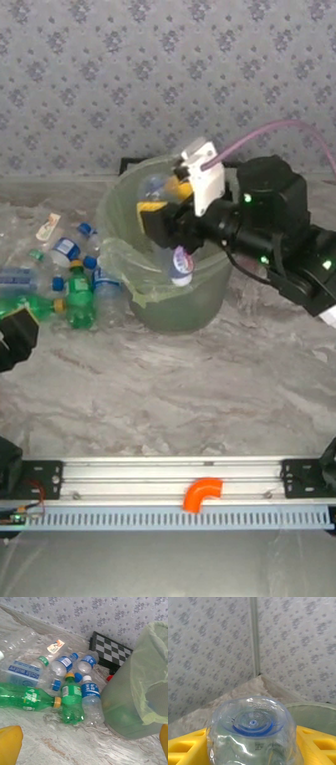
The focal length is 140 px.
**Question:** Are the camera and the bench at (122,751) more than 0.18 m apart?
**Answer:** yep

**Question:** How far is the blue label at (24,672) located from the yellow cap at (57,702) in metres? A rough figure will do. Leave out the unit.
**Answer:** 0.12

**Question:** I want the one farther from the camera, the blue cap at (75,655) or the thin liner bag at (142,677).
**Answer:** blue cap

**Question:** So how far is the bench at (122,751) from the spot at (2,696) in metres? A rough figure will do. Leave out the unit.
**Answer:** 0.36

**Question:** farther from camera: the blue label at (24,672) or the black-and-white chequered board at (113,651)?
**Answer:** black-and-white chequered board

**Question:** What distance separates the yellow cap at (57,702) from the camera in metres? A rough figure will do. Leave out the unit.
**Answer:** 0.37

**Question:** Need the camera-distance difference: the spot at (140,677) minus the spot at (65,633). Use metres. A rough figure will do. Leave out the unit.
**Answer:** -0.37

